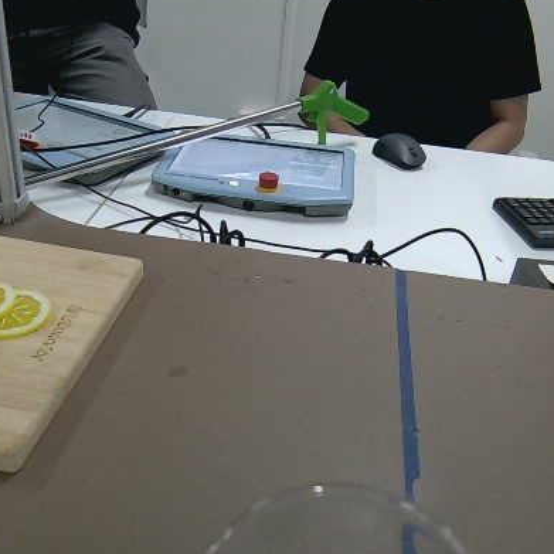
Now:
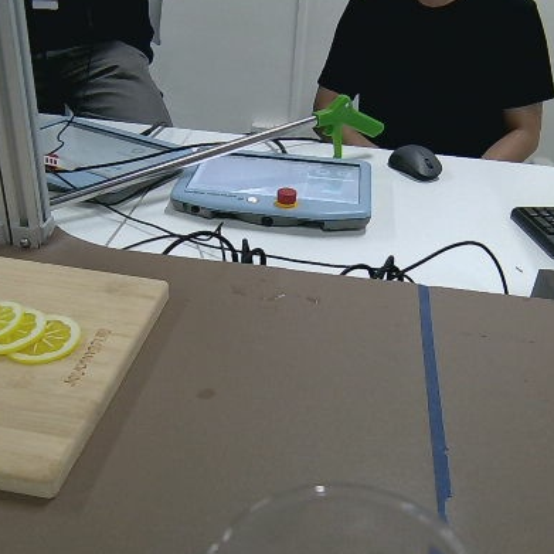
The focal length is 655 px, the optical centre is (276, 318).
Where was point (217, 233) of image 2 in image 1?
[196, 214]
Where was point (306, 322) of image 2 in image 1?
[282, 303]
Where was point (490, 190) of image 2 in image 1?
[473, 180]
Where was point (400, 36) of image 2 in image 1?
[388, 24]
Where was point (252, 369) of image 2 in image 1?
[225, 348]
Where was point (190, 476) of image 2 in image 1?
[157, 453]
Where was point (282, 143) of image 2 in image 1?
[266, 129]
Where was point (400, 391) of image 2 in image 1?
[373, 373]
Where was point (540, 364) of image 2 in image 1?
[514, 349]
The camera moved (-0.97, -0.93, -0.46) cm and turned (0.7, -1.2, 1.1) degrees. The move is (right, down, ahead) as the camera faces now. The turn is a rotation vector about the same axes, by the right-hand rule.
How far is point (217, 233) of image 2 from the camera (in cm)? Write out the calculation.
Match in image 1: (196, 214)
Lens distortion: small
Corrected for the turn = (196, 214) rotated by (-0.7, 1.2, -1.1) degrees = (208, 224)
Disparity in x = 208 - 217 = -9 px, too small to triangulate
Depth: about 75.3 cm
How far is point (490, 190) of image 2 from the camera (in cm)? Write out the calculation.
Match in image 1: (473, 180)
Lens distortion: small
Corrected for the turn = (473, 180) rotated by (-0.7, 1.2, -1.1) degrees = (485, 184)
Disparity in y = 184 - 190 = -6 px, too small to triangulate
Depth: about 112.8 cm
